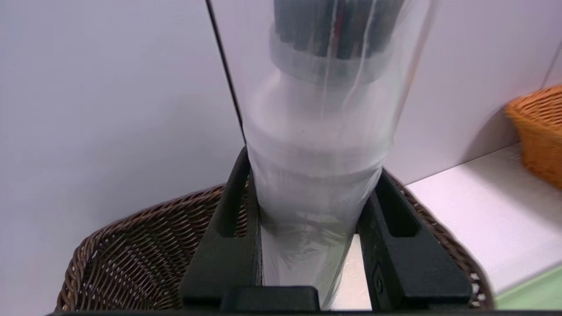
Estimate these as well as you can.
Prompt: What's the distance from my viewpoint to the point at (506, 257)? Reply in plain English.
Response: The distance between the lens and the point at (506, 257) is 29.2 cm.

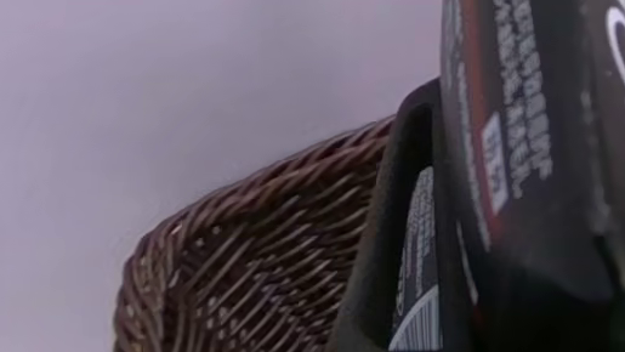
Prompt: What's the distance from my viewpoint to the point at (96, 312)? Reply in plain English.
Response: The distance between the lens and the point at (96, 312) is 30.8 cm.

